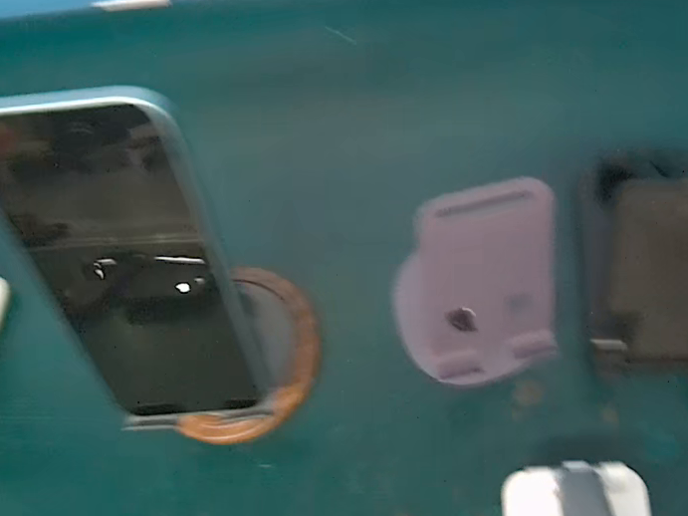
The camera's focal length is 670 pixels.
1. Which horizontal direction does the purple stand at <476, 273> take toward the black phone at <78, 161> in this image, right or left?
Left.
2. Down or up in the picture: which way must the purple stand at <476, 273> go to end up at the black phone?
Up.
